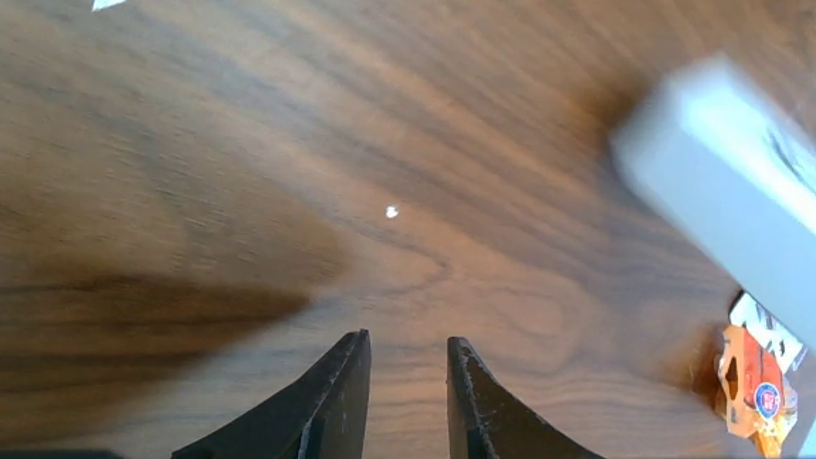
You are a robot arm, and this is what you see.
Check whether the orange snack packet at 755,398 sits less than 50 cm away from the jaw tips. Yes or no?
yes

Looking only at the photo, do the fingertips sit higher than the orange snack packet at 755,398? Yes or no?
yes

